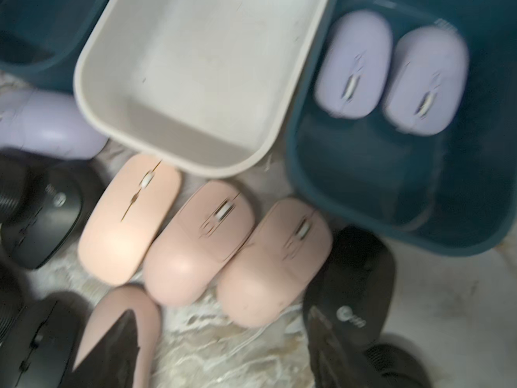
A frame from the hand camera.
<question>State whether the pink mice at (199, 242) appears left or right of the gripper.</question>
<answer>left</answer>
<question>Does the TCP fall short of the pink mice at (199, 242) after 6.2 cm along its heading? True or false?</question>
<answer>true</answer>
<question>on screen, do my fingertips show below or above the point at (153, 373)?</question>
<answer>above</answer>
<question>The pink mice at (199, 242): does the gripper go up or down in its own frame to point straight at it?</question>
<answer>down</answer>
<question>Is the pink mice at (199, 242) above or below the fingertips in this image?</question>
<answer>above</answer>
